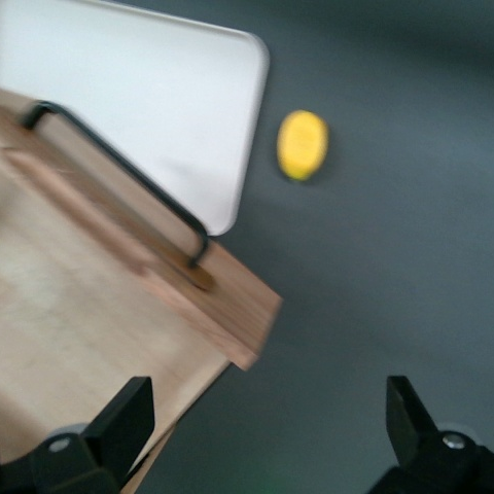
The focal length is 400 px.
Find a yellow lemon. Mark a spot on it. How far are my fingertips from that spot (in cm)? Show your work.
Where the fingertips would meet: pixel (266, 383), depth ≈ 15.5 cm
Yellow lemon: pixel (304, 143), depth ≈ 48.9 cm
Ahead = object depth - fingertip depth = 48.9 - 15.5 = 33.4 cm
Right of the fingertips ≈ 2.6 cm
Down from the fingertips ≈ -18.1 cm
Straight-line distance = √(ahead² + right² + down²) = √(33.4² + 2.6² + (-18.1)²) = 38.1 cm
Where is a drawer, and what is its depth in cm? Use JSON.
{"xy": [69, 297], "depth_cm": 38.2}
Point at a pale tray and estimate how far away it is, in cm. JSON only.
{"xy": [143, 102], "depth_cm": 53.4}
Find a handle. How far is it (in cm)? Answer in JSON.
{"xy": [133, 173], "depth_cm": 29.1}
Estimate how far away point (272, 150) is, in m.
0.533
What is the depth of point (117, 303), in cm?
37.6
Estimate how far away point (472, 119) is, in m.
0.502
